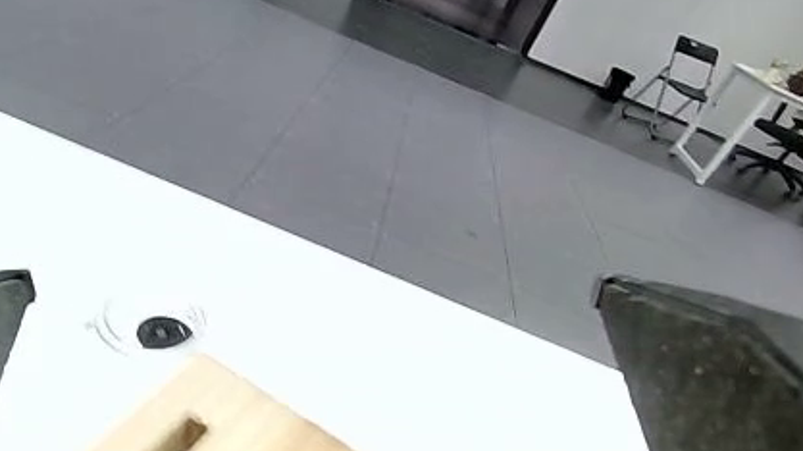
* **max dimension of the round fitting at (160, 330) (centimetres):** 6.8
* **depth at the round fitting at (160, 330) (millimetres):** 358
